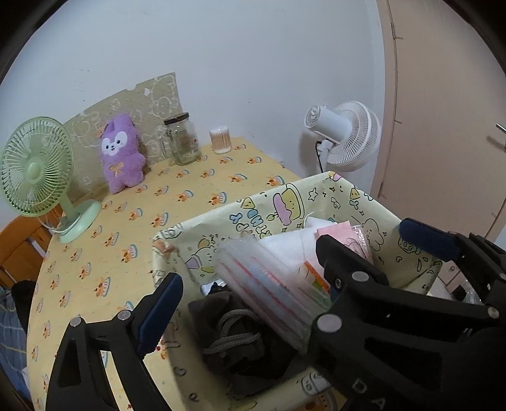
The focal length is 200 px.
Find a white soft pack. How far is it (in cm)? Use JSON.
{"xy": [285, 243], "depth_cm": 17.4}
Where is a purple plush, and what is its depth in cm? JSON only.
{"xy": [122, 158], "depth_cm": 41.2}
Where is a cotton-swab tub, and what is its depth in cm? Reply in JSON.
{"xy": [221, 141], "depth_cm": 50.5}
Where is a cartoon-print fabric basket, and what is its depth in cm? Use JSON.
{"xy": [278, 202], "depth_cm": 18.3}
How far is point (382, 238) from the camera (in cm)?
14.9
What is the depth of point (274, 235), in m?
0.189
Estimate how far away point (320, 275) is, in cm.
14.5
